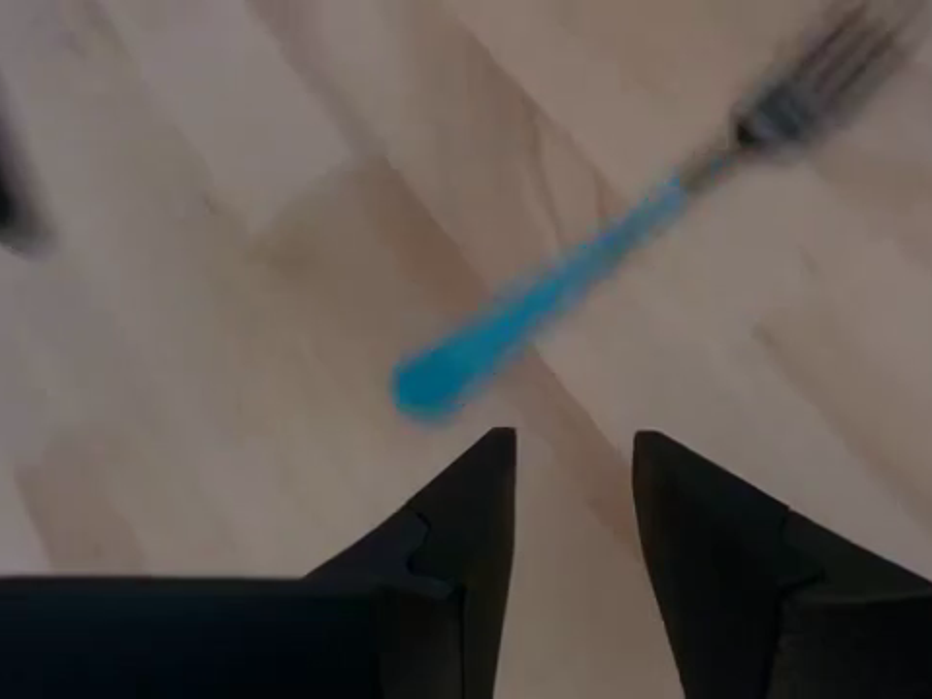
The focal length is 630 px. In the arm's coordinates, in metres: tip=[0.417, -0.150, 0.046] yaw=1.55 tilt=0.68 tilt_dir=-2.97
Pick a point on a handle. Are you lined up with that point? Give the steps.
Handle: at (449, 369)
Spot straight below the gripper: (600, 494)
Offset right in the picture ≈ -0.038 m
Offset up in the picture ≈ 0.032 m
Picture right, in the arm's axes = (cos(yaw), sin(yaw)) = (cos(1.55), sin(1.55)) = (0.021, 1.000)
Picture up, in the arm's axes = (-sin(yaw), cos(yaw)) = (-1.000, 0.021)
Move = offset right × picture right + offset up × picture up = -0.038 × (0.021, 1.000) + 0.032 × (-1.000, 0.021) = (-0.033, -0.037) m
Goal = tip + move = (0.417, -0.150) + (-0.033, -0.037) = (0.384, -0.187) m
Length of the move = √((-0.033)² + (-0.037)²) = 0.050 m
Lined up (within 0.02 m)? 0.050 ≥ 0.02, so no
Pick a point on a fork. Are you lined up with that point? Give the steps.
Fork: at (816, 90)
Spot straight below the gripper: (600, 494)
Offset right in the picture ≈ 0.065 m
Offset up in the picture ≈ 0.109 m
Picture right, in the arm's axes = (cos(yaw), sin(yaw)) = (cos(1.55), sin(1.55)) = (0.021, 1.000)
Picture up, in the arm's axes = (-sin(yaw), cos(yaw)) = (-1.000, 0.021)
Move = offset right × picture right + offset up × picture up = 0.065 × (0.021, 1.000) + 0.109 × (-1.000, 0.021) = (-0.108, 0.067) m
Goal = tip + move = (0.417, -0.150) + (-0.108, 0.067) = (0.309, -0.083) m
Length of the move = √((-0.108)² + 0.067²) = 0.127 m
Lined up (within 0.02 m)? 0.127 ≥ 0.02, so no
